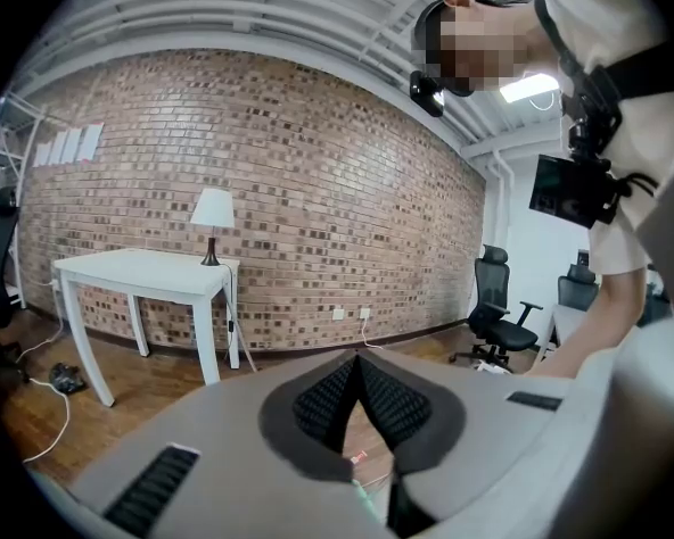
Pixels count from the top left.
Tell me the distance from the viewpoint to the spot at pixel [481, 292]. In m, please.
The spot at pixel [481, 292] sits about 1.206 m away.
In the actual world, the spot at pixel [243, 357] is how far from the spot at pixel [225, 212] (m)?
About 1.004 m, straight-line.
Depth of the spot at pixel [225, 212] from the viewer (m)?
Estimated at 0.704 m.
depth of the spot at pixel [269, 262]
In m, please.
Around 1.084 m.
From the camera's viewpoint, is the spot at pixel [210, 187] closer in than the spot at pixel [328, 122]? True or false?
True.
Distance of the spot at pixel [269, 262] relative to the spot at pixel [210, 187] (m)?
roughly 0.603 m
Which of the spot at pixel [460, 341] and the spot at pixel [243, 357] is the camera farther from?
The spot at pixel [460, 341], I'd say.
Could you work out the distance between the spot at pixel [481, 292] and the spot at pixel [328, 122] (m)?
Around 1.855 m.
